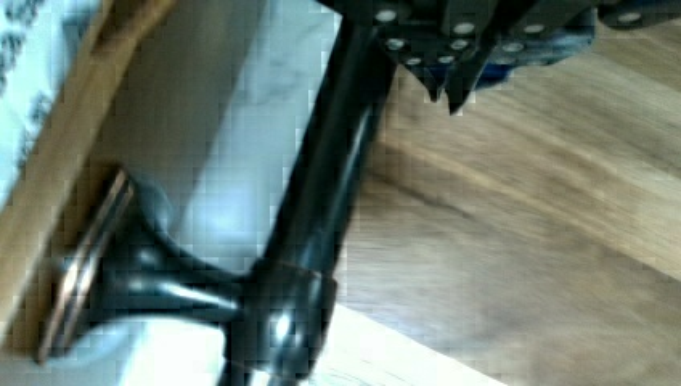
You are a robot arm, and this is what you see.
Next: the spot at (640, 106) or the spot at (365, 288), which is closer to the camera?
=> the spot at (365, 288)
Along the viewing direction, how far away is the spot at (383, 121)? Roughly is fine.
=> approximately 22 cm
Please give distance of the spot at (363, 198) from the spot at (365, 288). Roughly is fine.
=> approximately 4 cm
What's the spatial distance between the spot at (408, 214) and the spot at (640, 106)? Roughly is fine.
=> approximately 12 cm
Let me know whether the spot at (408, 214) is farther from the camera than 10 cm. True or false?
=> true
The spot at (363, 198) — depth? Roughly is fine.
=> approximately 21 cm
